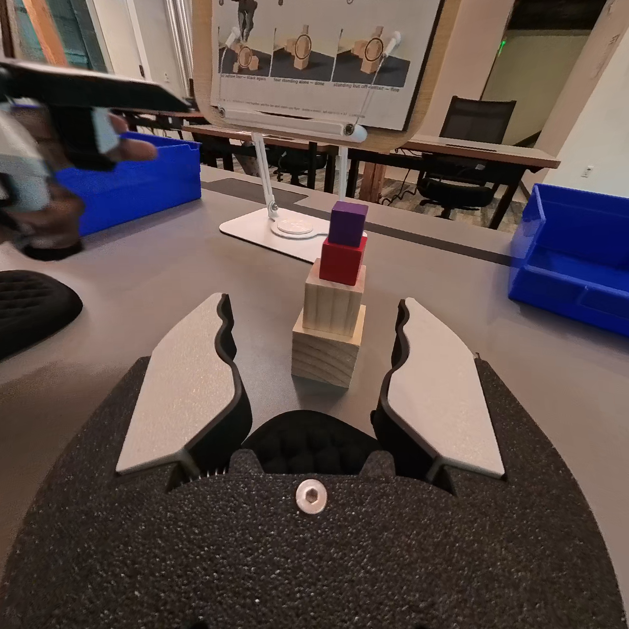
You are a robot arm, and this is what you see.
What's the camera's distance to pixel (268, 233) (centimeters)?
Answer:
44 cm.
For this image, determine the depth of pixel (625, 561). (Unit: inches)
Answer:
6 in.
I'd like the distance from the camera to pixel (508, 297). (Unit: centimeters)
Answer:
35 cm.
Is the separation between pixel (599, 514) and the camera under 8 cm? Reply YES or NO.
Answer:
NO.
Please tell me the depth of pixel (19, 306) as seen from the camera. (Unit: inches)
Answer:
9 in.
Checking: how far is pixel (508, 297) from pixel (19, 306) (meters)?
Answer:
0.53 m.
